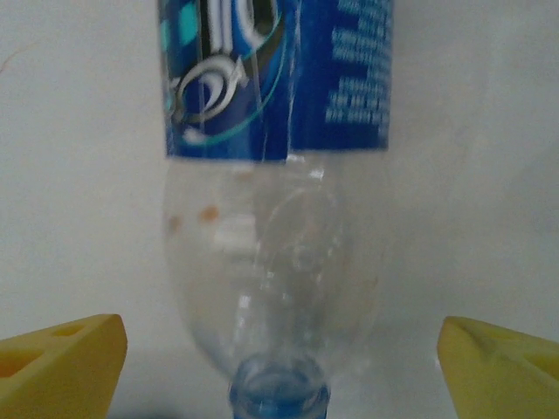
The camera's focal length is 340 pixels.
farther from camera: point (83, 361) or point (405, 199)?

I'd go with point (405, 199).

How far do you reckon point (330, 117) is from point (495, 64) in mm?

73 mm or so.

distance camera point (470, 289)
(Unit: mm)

120 mm, roughly.

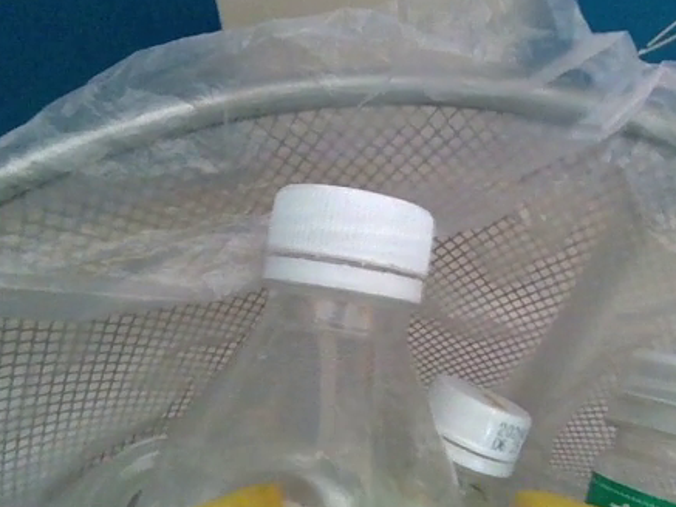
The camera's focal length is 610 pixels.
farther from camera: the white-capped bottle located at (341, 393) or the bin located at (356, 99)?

I'd go with the bin.

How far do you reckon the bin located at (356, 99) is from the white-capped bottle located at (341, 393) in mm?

66 mm or so.

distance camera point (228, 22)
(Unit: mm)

246 mm, roughly.

